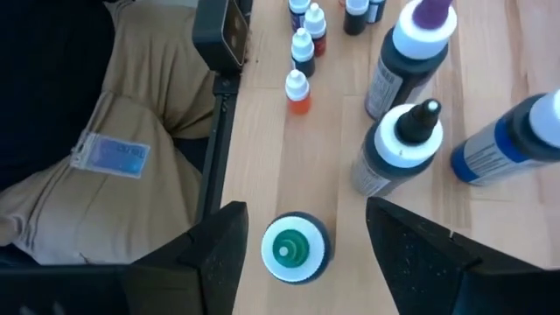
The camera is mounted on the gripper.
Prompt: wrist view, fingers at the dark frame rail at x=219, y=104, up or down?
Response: up

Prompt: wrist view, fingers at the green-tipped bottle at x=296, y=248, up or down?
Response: down

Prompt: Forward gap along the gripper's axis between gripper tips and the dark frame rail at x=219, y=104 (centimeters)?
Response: approximately 15cm

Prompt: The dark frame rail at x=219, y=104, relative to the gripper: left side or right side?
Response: left

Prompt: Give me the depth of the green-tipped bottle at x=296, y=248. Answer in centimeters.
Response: approximately 12cm

